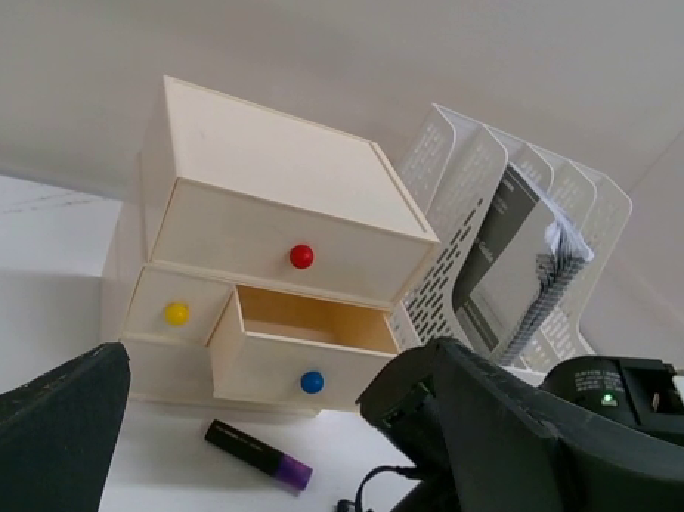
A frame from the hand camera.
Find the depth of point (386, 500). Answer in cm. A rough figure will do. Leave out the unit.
56

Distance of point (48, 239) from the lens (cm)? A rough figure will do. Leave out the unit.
62

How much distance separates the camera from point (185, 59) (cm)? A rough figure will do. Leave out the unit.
69

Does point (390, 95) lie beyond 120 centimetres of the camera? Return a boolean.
false

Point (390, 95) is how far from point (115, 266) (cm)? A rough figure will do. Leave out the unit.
44

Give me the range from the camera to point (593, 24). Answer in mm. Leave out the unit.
818

